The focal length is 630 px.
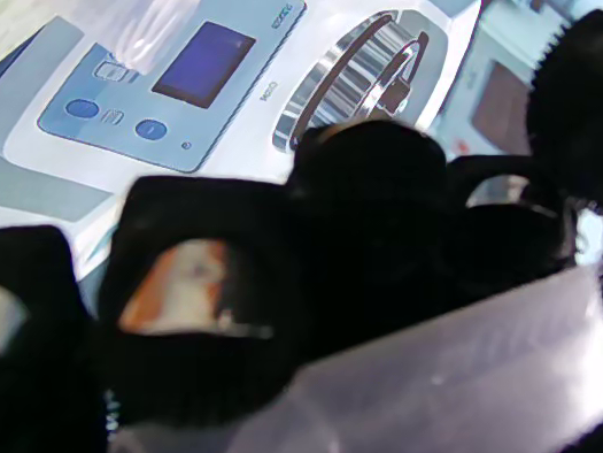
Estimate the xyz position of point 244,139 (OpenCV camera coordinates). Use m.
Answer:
(-0.065, -0.100, 0.716)

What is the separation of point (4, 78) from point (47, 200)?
0.436ft

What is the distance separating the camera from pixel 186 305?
0.060 m

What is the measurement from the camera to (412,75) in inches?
34.96

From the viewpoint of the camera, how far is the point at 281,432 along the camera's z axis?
0.204ft

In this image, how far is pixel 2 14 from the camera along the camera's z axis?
407mm

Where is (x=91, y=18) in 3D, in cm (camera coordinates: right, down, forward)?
(-5.8, -5.8, 17.3)

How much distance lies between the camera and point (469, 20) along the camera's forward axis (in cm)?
101.1

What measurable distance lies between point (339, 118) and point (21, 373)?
2.467 ft

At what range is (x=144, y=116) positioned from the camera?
2.202 feet

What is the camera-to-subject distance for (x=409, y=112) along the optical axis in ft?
2.805

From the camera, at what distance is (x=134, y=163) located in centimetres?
64.9

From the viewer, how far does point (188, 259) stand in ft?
0.205

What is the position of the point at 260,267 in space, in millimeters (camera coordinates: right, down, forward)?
(-4, 4, 64)
